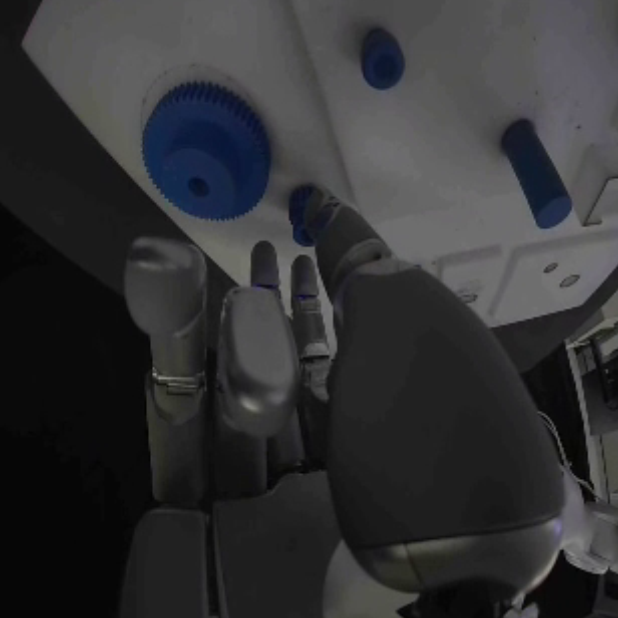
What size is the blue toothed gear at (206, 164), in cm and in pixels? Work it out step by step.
Actual size ≈ 5.1 cm
Edges: (206, 83), (206, 217)
Apparent size = 217 - 83 = 134 px
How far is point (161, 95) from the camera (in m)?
0.08
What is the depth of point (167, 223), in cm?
14.7
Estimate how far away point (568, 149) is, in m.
0.12
